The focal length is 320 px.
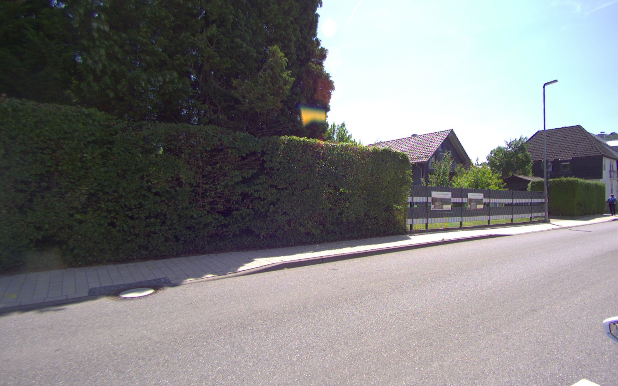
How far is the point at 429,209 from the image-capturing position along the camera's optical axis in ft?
41.0

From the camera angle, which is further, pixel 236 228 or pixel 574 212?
pixel 574 212

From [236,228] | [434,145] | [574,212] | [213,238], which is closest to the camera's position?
[213,238]

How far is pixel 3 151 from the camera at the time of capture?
5263 millimetres

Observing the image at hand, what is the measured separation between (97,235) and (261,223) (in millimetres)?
3434

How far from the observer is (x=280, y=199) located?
8236mm

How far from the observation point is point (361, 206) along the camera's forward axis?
991 centimetres

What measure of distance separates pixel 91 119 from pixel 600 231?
18.1 m

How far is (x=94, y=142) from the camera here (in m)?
6.05

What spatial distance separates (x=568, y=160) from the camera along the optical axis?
4143cm

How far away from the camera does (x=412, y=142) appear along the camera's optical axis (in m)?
38.8

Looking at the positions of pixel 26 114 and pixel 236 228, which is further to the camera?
pixel 236 228

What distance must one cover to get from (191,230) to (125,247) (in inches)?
52.2

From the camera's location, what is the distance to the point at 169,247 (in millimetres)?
6810

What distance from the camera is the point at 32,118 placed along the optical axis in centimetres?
529

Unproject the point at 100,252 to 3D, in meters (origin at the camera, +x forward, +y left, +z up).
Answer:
(6.06, 4.03, -1.06)

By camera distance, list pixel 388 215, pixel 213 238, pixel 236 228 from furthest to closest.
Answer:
pixel 388 215, pixel 236 228, pixel 213 238

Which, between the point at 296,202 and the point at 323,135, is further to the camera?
the point at 323,135

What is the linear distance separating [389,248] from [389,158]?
11.3ft

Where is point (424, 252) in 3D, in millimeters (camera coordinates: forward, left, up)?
(8229, -2941, -1418)

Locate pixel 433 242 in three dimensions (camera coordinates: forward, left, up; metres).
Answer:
(9.63, -3.72, -1.37)

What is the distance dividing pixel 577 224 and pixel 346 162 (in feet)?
48.4

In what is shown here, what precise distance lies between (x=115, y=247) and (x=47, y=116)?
8.32ft
